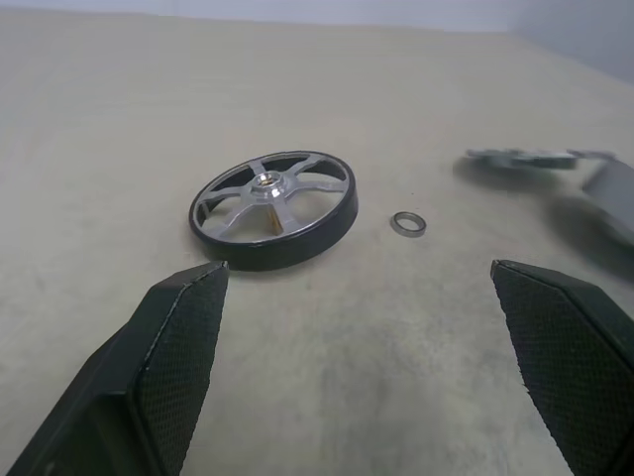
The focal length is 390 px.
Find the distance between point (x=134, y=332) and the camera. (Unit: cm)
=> 6.5
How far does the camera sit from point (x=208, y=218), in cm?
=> 20.8
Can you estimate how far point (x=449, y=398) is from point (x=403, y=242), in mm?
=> 91
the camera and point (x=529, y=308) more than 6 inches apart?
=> no
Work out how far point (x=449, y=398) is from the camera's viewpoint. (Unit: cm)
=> 14.7
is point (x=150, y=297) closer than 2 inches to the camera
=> no
